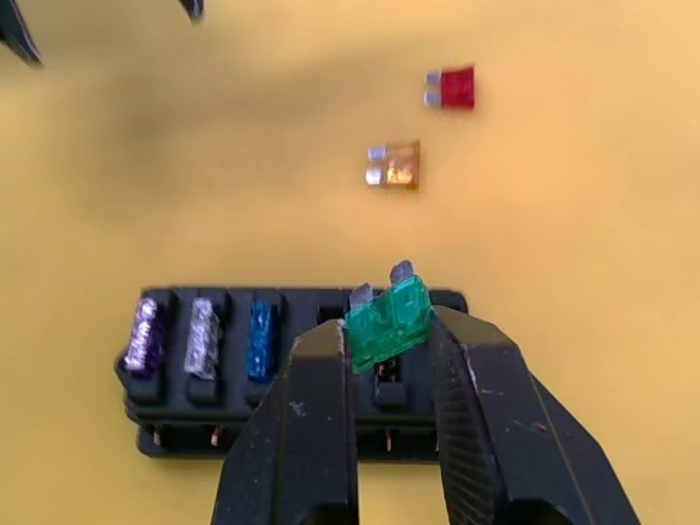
Q1. what is distance between the point at (479, 422) and the point at (132, 410)
A) 106 mm
B) 62 mm
C) 36 mm
D) 21 mm
A1. A

Q2. Depth of the point at (479, 422) from the viewer?
A) 31 mm
B) 67 mm
A2. B

Q3. The point at (452, 473) — depth?
A) 77 mm
B) 134 mm
A3. A

